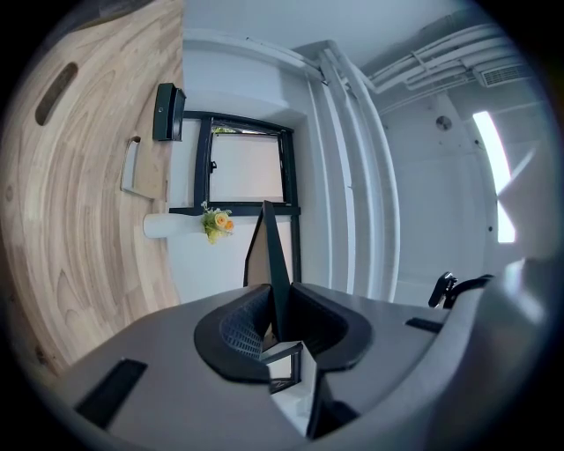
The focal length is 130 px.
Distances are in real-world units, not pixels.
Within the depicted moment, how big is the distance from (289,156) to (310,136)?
11.41 inches

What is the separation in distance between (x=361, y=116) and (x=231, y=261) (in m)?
1.649

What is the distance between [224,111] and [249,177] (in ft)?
2.170

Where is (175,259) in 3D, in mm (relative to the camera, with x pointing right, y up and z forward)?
(-821, -286, 859)

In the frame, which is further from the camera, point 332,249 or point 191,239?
point 332,249

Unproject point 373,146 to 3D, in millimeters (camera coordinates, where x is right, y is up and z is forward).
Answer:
(655, 544, 758)

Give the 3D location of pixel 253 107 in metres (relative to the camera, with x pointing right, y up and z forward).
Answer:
(-0.241, 1.003, 0.929)

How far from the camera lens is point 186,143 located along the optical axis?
88.1 cm

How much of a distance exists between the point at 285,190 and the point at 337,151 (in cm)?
60.1

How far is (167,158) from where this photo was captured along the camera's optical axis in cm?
53.1

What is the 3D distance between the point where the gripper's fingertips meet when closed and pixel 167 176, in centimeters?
81.3

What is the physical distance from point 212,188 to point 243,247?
0.571m

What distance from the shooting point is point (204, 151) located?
928mm

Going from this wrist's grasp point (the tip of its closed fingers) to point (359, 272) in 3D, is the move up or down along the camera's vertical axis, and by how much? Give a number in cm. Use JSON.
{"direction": "down", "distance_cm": 34.0}

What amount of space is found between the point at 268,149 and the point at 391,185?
112.7cm

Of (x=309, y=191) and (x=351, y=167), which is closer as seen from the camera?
(x=351, y=167)

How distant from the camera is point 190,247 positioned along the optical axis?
919mm

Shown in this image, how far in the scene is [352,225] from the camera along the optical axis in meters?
1.004

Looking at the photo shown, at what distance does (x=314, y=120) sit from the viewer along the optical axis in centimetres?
110.7

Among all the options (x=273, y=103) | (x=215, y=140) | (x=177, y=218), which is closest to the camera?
(x=177, y=218)

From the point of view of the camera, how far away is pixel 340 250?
109.4 centimetres

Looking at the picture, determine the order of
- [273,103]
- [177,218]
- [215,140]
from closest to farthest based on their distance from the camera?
[177,218] → [273,103] → [215,140]

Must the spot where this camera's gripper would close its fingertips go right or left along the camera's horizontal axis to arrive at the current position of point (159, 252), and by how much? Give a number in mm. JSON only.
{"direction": "left", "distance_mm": 552}

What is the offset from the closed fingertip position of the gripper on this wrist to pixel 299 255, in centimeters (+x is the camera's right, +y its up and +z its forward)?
(17.6, -28.5, 121.8)

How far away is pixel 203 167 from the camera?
0.927 metres

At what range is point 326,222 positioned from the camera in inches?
45.42

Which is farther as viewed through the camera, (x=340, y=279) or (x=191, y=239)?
(x=340, y=279)
